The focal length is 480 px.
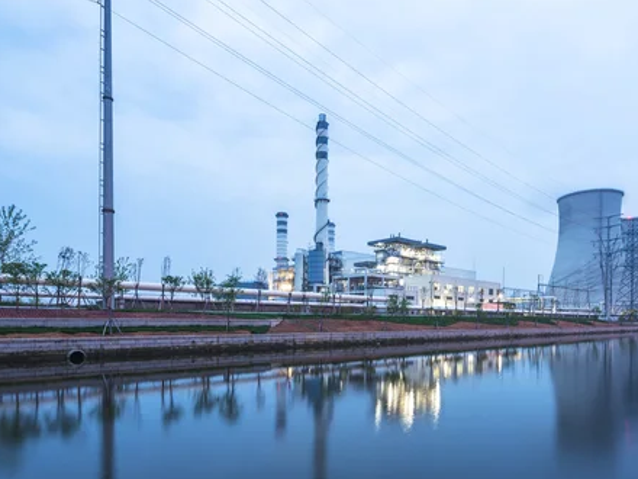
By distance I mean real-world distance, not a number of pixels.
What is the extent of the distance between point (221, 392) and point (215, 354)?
9.26 m

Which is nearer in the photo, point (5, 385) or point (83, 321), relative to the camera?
point (5, 385)

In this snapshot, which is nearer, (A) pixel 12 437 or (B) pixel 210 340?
(A) pixel 12 437

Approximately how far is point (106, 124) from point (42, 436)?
20.8 m

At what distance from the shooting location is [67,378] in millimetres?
16968

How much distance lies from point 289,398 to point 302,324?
17528 mm

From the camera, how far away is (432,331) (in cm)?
3739

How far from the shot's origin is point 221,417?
39.5ft

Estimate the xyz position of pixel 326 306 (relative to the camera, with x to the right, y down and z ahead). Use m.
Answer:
(0.85, 6.60, 46.13)

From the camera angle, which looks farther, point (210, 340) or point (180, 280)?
point (180, 280)

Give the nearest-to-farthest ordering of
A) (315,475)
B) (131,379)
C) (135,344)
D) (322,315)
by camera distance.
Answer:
(315,475)
(131,379)
(135,344)
(322,315)

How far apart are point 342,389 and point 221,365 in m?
7.57

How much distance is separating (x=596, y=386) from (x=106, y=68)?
94.4 feet

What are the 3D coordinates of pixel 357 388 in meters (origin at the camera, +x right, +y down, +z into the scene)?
(1.35, 5.16, 16.35)

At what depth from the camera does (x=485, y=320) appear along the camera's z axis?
4902cm

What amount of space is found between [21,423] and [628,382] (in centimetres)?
2059

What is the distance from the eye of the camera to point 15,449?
9.34 m

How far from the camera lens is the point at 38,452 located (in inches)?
362

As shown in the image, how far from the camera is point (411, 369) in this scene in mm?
21778

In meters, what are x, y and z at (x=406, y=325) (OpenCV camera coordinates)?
(7.29, 7.17, 38.88)

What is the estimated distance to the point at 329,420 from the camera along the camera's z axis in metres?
11.8

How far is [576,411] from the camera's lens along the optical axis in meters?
12.9

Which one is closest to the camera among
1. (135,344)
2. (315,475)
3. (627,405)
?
(315,475)
